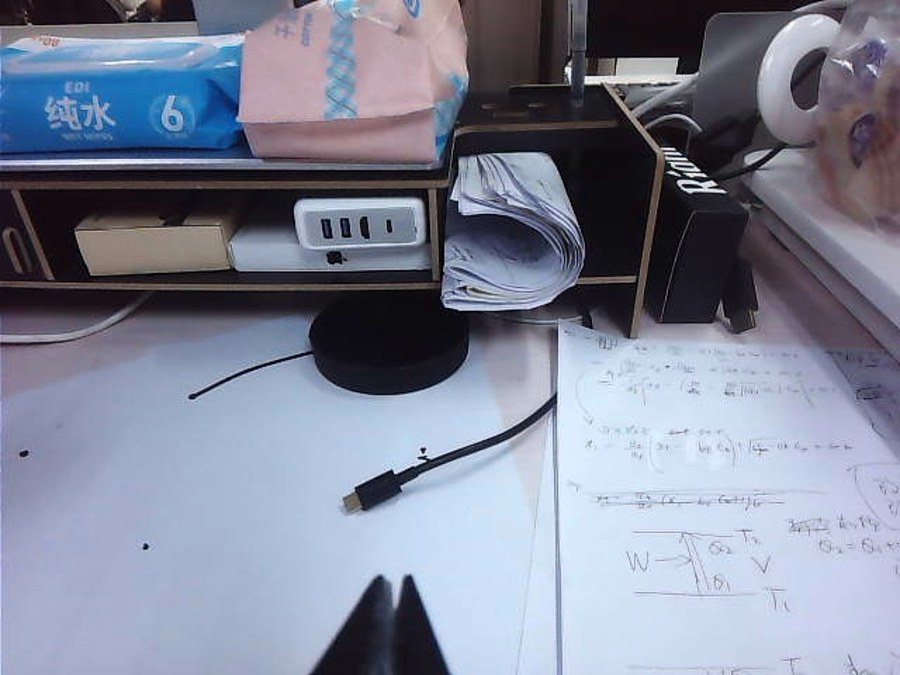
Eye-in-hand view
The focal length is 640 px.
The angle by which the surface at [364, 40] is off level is 40°.
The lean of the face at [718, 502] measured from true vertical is 90°.
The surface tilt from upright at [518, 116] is 86°.
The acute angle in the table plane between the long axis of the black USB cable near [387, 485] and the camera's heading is 74°.
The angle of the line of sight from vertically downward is 58°.
